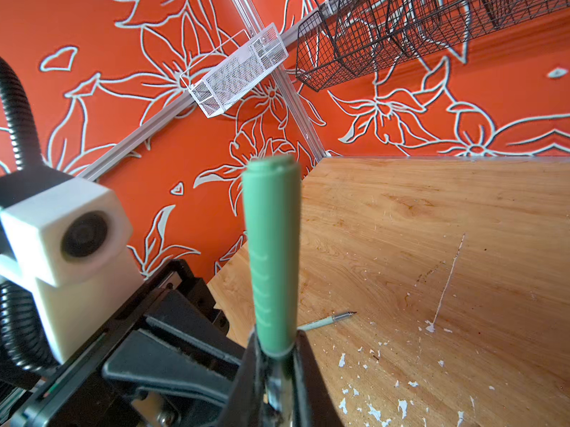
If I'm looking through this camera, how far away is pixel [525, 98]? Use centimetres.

It's roughly 43.0 cm from the lens.

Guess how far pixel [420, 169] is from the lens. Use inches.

Roughly 23.5 in from the viewpoint.

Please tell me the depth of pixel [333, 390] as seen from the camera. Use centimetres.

About 36.9 cm from the camera.

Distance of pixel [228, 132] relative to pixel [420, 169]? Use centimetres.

Straight line: 55.7 cm.

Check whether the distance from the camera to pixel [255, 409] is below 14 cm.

Yep.

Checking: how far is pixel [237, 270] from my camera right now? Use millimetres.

I'd say 712 mm.

